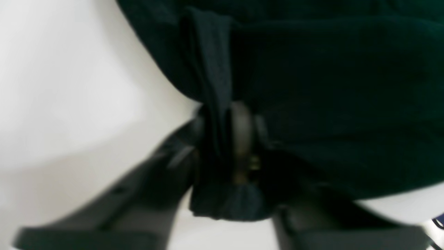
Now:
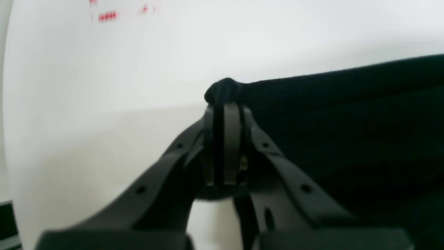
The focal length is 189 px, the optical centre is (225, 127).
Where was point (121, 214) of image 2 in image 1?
on the gripper
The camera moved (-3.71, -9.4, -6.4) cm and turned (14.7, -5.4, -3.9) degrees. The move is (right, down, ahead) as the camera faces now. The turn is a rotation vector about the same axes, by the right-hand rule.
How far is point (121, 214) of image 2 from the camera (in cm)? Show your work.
Match in image 1: it moves with the camera, so can't triangulate
Estimated depth ≈ 5.2 cm
